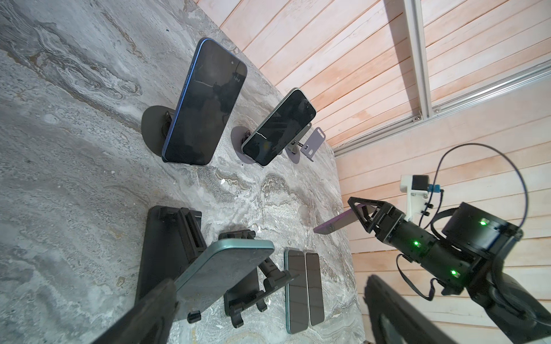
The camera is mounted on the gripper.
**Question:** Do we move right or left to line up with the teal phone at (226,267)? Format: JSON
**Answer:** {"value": "left"}

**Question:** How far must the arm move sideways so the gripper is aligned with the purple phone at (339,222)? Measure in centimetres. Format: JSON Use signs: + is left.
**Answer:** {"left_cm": -16.2}

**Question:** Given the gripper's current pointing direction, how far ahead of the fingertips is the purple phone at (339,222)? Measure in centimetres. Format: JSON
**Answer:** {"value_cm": 29.6}

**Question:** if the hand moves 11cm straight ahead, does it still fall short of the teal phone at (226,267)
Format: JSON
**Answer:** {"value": false}

